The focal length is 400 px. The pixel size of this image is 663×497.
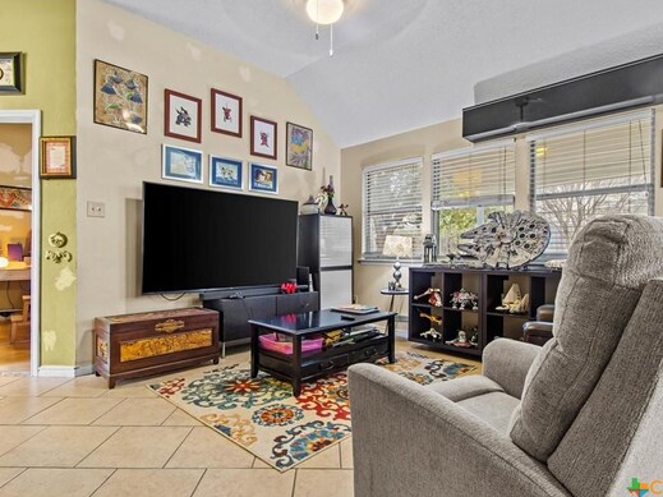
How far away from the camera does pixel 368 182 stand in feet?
17.0

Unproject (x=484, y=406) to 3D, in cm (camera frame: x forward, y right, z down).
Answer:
(149, 57, 59)

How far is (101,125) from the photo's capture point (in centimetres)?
327

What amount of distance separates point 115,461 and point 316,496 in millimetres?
984

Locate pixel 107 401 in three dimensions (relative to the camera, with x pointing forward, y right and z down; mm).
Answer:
(2633, -1476, 1011)

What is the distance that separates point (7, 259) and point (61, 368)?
2.68m

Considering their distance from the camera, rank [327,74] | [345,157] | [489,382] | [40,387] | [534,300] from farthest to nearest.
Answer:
[345,157], [327,74], [534,300], [40,387], [489,382]

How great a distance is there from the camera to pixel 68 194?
3130 millimetres

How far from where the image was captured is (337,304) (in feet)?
16.2

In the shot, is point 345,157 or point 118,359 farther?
point 345,157

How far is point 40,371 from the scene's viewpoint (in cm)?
310

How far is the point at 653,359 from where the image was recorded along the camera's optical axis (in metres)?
0.70

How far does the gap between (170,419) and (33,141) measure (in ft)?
8.14

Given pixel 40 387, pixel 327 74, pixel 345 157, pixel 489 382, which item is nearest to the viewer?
pixel 489 382

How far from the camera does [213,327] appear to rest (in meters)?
3.41

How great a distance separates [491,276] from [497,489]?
3015 mm

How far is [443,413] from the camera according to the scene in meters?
1.02

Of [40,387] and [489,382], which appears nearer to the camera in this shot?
[489,382]

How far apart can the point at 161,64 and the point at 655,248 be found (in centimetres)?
398

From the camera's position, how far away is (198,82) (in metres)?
3.89

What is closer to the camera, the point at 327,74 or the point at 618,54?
the point at 618,54

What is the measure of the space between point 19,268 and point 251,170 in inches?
118

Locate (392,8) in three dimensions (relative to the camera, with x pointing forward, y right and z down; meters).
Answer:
(2.60, 0.40, -1.58)
